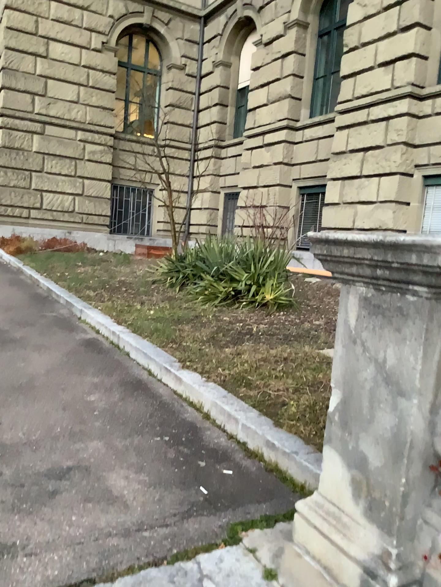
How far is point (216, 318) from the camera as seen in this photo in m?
4.80

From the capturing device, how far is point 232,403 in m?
2.65

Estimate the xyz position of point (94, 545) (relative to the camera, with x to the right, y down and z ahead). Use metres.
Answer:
(-0.40, 0.83, 1.56)

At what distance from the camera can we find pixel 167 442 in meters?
2.38

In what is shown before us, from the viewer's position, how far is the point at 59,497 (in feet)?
5.96

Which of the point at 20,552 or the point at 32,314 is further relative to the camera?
the point at 32,314

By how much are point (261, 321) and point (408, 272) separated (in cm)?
337

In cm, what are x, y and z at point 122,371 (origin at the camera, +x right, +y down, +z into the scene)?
(-70, 60, 345)

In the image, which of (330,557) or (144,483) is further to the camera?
(144,483)

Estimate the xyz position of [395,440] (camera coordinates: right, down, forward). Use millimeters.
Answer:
(487, 426, 1349)

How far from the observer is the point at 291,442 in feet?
7.38

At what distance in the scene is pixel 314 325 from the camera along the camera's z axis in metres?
4.39

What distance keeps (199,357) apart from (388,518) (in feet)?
7.14

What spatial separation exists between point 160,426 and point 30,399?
82 cm

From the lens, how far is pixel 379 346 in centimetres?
141

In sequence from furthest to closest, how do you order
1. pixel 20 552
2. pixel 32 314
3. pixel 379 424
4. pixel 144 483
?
pixel 32 314 → pixel 144 483 → pixel 20 552 → pixel 379 424

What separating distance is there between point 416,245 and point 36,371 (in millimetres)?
2785

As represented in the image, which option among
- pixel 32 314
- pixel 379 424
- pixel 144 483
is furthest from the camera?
pixel 32 314

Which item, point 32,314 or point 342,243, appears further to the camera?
point 32,314

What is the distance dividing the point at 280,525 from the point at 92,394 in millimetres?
1550

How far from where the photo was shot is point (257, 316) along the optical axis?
486cm

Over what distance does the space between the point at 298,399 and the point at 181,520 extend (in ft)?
3.63

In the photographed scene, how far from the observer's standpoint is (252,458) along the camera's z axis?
2396 millimetres
